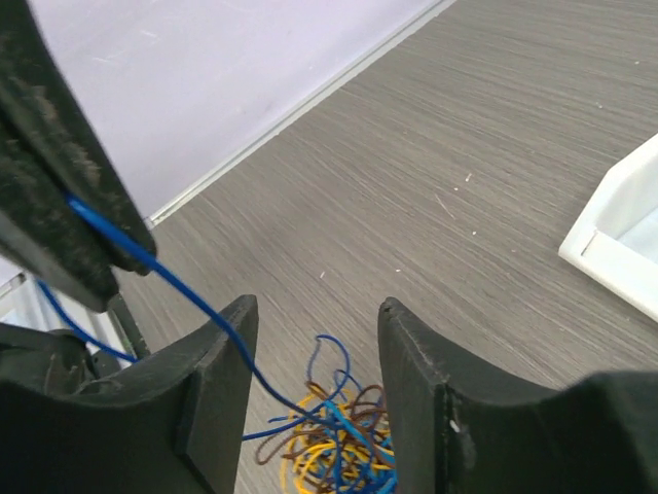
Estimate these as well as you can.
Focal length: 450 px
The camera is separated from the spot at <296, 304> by 15.7 inches.
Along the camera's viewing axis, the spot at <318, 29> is 25.1 inches out.
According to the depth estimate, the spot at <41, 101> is 2.6 inches from the camera.
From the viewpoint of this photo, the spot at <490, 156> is 17.1 inches away.
